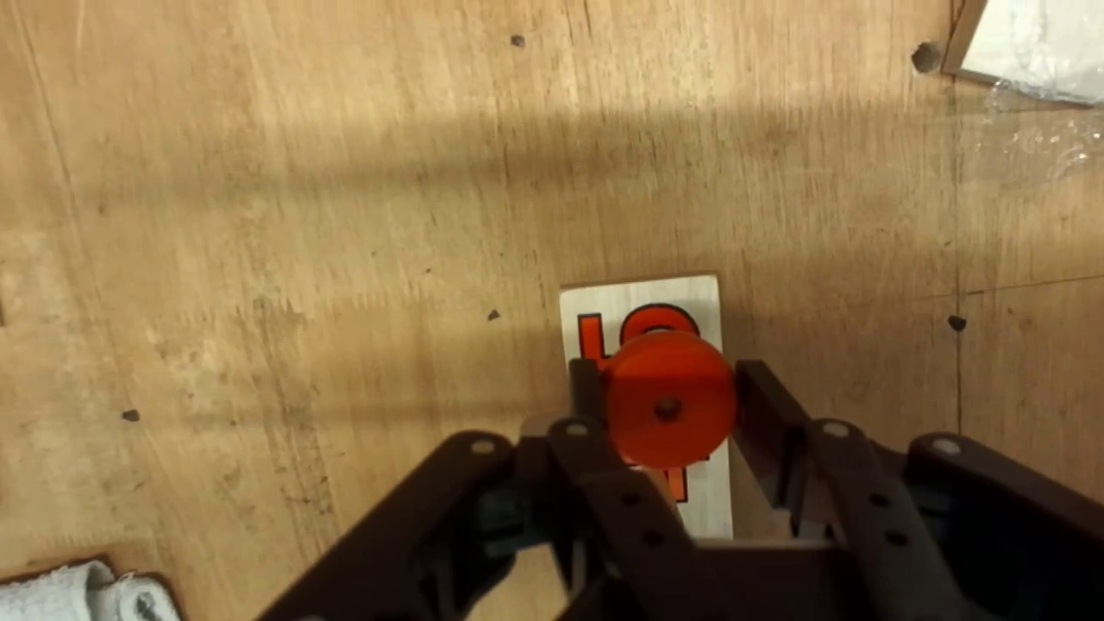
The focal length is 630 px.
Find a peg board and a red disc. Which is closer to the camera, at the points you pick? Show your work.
Peg board: at (709, 509), depth: about 23.2 cm
Red disc: at (676, 384), depth: about 15.9 cm
Comparison: 15.9 < 23.2
Closer: red disc
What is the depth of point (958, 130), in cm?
20.8
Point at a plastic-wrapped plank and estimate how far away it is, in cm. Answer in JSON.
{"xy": [1040, 42], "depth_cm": 17.2}
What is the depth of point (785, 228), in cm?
21.6
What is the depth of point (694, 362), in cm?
15.8
